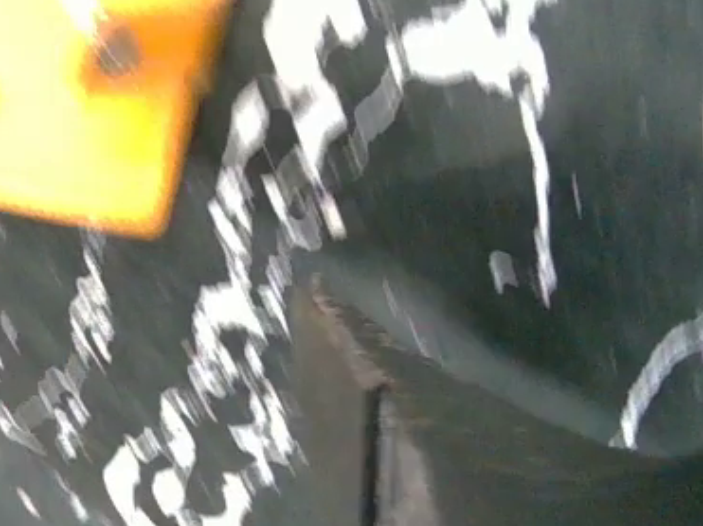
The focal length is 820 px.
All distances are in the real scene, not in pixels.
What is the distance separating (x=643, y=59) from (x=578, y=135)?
1.6 centimetres

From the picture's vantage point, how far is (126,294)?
0.694ft

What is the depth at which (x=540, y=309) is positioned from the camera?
0.537 feet

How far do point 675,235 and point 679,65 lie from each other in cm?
2.8

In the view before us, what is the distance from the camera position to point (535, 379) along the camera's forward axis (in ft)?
0.559

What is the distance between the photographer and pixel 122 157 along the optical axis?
0.578 feet

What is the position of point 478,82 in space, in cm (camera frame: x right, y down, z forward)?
(2.1, -3.2, 15.0)

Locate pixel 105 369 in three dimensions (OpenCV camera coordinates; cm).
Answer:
(-7.0, 3.1, 22.8)

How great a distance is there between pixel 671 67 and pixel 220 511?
6.32 inches

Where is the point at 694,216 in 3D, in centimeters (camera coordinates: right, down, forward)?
(5.3, -0.8, 14.5)

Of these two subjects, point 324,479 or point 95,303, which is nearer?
point 324,479

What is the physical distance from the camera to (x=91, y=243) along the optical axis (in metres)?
0.210

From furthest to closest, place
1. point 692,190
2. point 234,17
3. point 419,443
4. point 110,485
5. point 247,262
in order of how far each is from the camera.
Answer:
point 110,485, point 247,262, point 234,17, point 692,190, point 419,443

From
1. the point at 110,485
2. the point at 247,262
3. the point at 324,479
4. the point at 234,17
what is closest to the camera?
the point at 324,479

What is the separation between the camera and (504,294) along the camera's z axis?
165 mm

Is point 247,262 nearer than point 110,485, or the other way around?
point 247,262

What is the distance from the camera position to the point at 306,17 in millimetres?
158

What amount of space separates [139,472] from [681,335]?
0.154 m

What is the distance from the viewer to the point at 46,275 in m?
0.224

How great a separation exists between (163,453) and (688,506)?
202mm

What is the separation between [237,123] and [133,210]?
3.3 cm

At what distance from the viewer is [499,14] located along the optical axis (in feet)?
0.470

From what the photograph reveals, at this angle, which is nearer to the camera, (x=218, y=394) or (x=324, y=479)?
(x=324, y=479)
